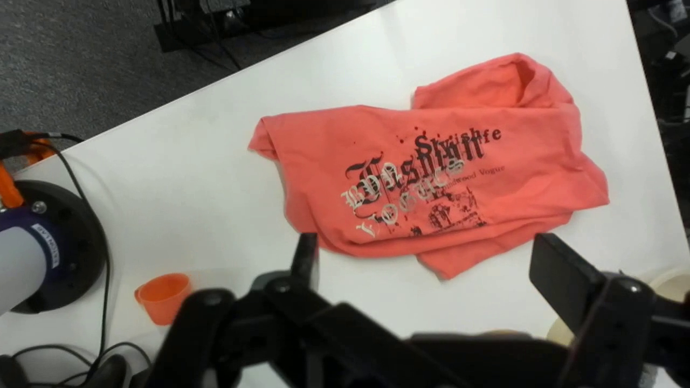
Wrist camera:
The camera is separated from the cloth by 52 cm.
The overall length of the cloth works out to 40 cm.
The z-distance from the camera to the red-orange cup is 49 cm.
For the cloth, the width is 24 cm.
